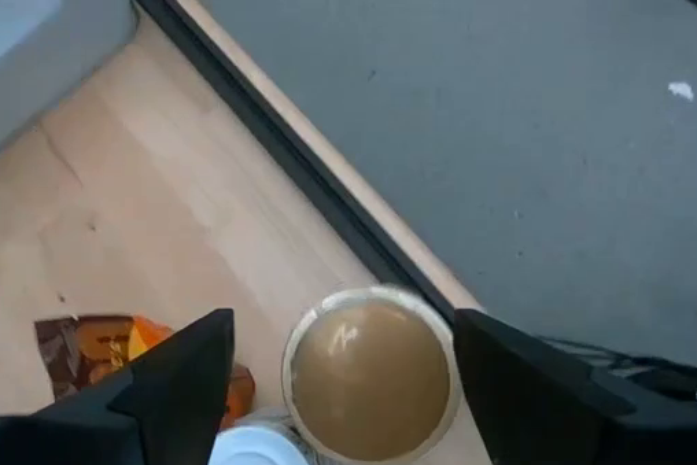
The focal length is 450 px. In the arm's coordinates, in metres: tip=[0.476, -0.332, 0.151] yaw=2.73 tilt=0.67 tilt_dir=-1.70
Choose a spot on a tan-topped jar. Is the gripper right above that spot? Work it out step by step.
Tan-topped jar: at (372, 371)
Going straight down, the gripper lands at: (360, 338)
Error right in the picture ≈ 0.003 m
Error up in the picture ≈ -0.010 m
Picture right, in the arm's axes = (cos(yaw), sin(yaw)) = (cos(2.73), sin(2.73)) = (-0.916, 0.400)
Picture up, in the arm's axes = (-sin(yaw), cos(yaw)) = (-0.400, -0.916)
Move = error right × picture right + error up × picture up = 0.003 × (-0.916, 0.400) + (-0.010) × (-0.400, -0.916) = (0.001, 0.010) m
Goal = tip + move = (0.476, -0.332) + (0.001, 0.010) = (0.477, -0.322) m
Distance to move = √(0.001² + 0.010²) = 0.010 m
Lined up (within 0.02 m)? 0.010 < 0.02, so yes
